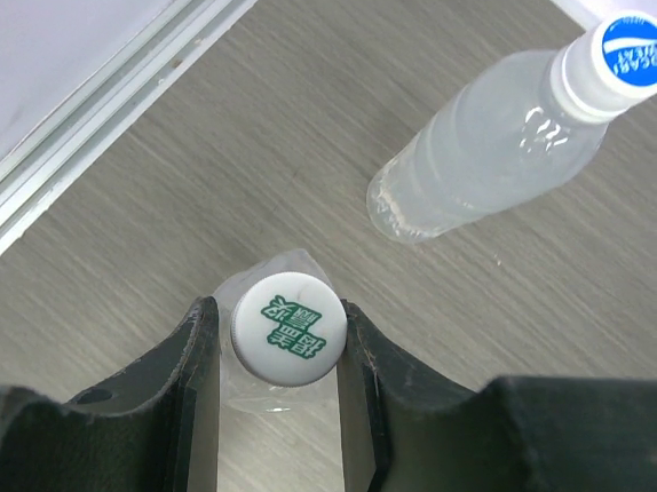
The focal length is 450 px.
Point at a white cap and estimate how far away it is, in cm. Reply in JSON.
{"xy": [289, 320], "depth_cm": 11.3}
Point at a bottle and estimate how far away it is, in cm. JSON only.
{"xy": [521, 131], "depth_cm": 18.2}
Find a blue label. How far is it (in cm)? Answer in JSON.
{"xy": [630, 37], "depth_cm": 14.6}
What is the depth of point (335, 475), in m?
0.31
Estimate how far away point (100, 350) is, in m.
0.30
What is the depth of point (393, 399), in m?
0.07
